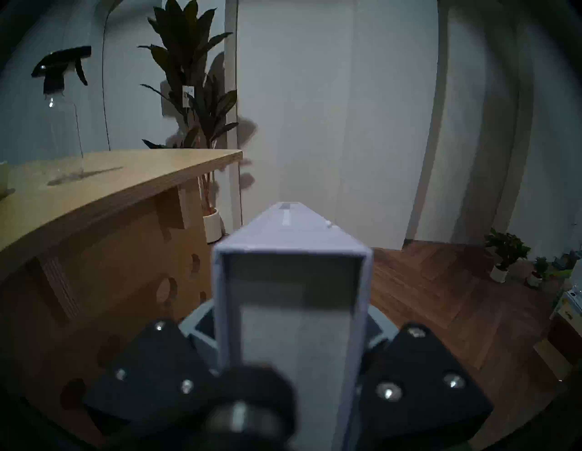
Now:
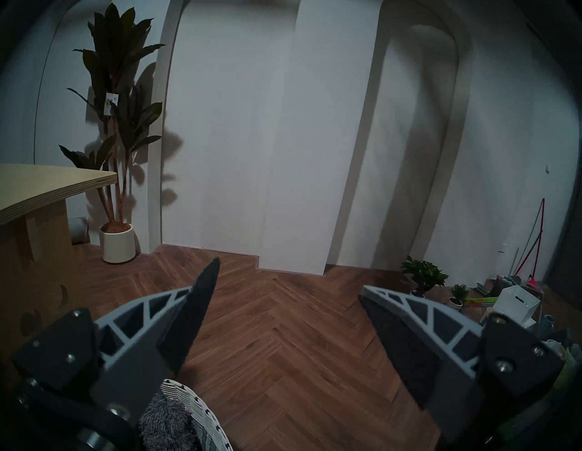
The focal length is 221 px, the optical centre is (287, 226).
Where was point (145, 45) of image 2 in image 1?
[211, 35]
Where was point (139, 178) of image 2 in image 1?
hidden
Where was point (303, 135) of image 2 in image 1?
[378, 105]
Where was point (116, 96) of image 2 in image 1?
[191, 88]
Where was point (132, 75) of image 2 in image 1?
[202, 66]
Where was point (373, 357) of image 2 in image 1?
[461, 328]
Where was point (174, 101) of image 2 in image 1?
[244, 88]
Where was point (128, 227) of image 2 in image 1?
[214, 211]
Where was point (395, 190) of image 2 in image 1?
[475, 157]
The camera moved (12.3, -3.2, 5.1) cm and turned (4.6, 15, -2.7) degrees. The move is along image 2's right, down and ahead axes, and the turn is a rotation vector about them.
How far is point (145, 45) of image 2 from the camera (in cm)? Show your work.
Same point in image 1: (211, 35)
Lens distortion: too large to triangulate
Estimated depth ≈ 108.5 cm
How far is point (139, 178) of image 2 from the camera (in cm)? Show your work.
Same point in image 1: hidden, so can't triangulate
Estimated depth ≈ 135.6 cm
